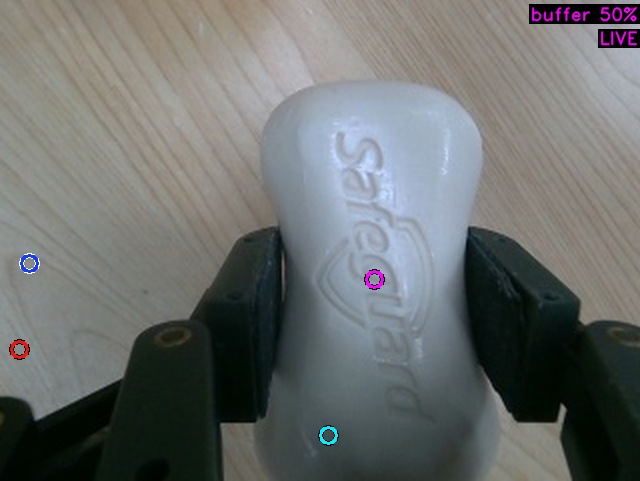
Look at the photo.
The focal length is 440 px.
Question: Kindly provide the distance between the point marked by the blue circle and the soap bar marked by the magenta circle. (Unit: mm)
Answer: Measured in 3D, the distance from the point marked by the blue circle to the soap bar marked by the magenta circle is 119 millimeters.

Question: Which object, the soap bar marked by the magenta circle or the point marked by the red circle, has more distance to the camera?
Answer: Of the soap bar marked by the magenta circle and the point marked by the red circle, the one farther from the camera is the point marked by the red circle.

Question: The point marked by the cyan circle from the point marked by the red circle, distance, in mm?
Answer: Between the point marked by the cyan circle and the point marked by the red circle, the distance is 113 millimeters.

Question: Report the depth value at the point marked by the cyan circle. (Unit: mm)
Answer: The range from the camera to the point marked by the cyan circle is 75 millimeters.

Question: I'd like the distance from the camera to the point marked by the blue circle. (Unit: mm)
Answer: The z-distance from the camera to the point marked by the blue circle is 138 millimeters.

